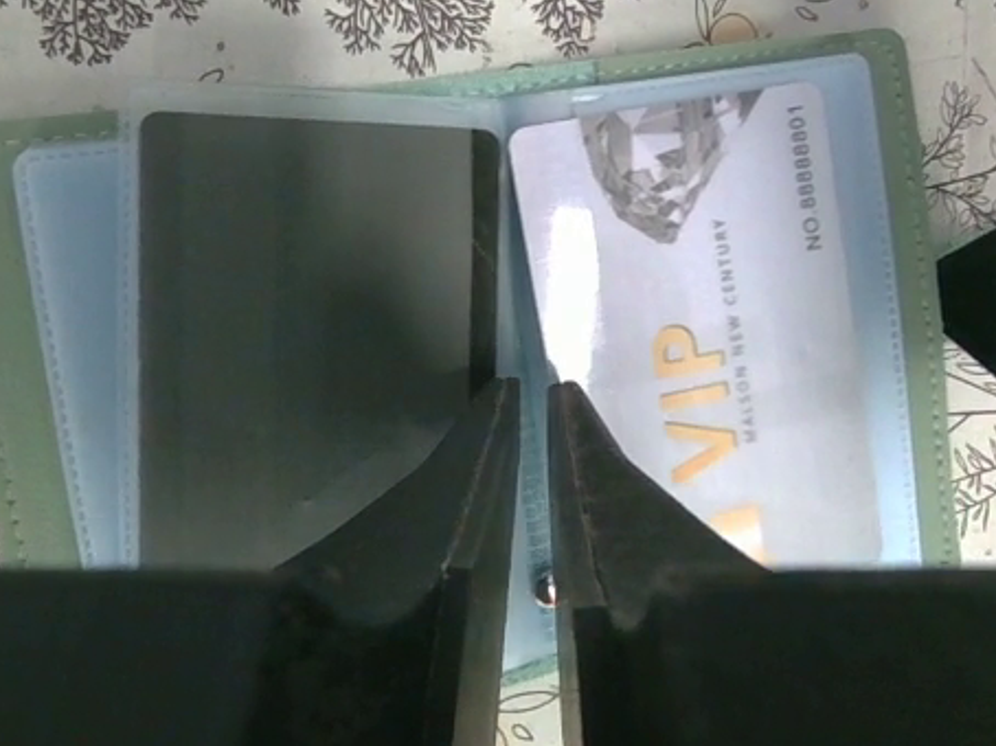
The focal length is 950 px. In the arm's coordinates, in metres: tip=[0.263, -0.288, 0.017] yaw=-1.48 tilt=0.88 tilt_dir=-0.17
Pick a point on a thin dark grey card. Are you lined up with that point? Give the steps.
Thin dark grey card: at (314, 222)
Going straight down, the gripper lands at: (522, 393)
Gap right in the image ≈ -0.034 m
Gap up in the image ≈ 0.027 m
Image right, in the arm's axes = (cos(yaw), sin(yaw)) = (cos(-1.48), sin(-1.48)) = (0.091, -0.996)
Image up, in the arm's axes = (-sin(yaw), cos(yaw)) = (0.996, 0.091)
Move = gap right × image right + gap up × image up = -0.034 × (0.091, -0.996) + 0.027 × (0.996, 0.091) = (0.024, 0.036) m
Target = tip + move = (0.263, -0.288) + (0.024, 0.036) = (0.287, -0.252) m
Distance to move = √(0.024² + 0.036²) = 0.043 m
Lined up (within 0.02 m)? 0.043 ≥ 0.02, so no
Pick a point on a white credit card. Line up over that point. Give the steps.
White credit card: at (683, 222)
Going straight down, the gripper lands at: (522, 393)
Gap right in the image ≈ 0.028 m
Gap up in the image ≈ 0.028 m
Image right, in the arm's axes = (cos(yaw), sin(yaw)) = (cos(-1.48), sin(-1.48)) = (0.091, -0.996)
Image up, in the arm's axes = (-sin(yaw), cos(yaw)) = (0.996, 0.091)
Move = gap right × image right + gap up × image up = 0.028 × (0.091, -0.996) + 0.028 × (0.996, 0.091) = (0.030, -0.025) m
Target = tip + move = (0.263, -0.288) + (0.030, -0.025) = (0.293, -0.313) m
Distance to move = √(0.030² + (-0.025)²) = 0.039 m
Lined up before moving (within 0.02 m)? 0.039 ≥ 0.02, so no
